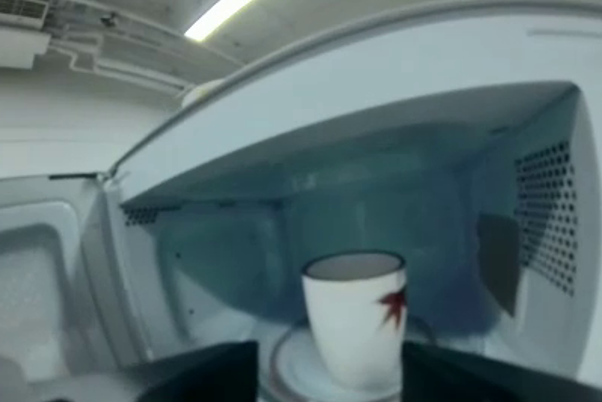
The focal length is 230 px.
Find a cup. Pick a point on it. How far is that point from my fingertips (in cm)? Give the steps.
Where the fingertips would meet: at (308, 343), depth ~ 10.7 cm
Cup: at (352, 290), depth ~ 13.6 cm
Forward = object depth - fingertip depth = 13.6 - 10.7 = 2.9 cm
Right of the fingertips ~ 2.5 cm
Down from the fingertips ~ -2.0 cm
Straight-line distance = sqrt(forward**2 + right**2 + down**2) = sqrt(2.9**2 + 2.5**2 + (-2.0)**2) = 4.3 cm
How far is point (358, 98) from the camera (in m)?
0.071
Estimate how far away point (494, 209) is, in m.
0.162
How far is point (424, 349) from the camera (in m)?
0.076
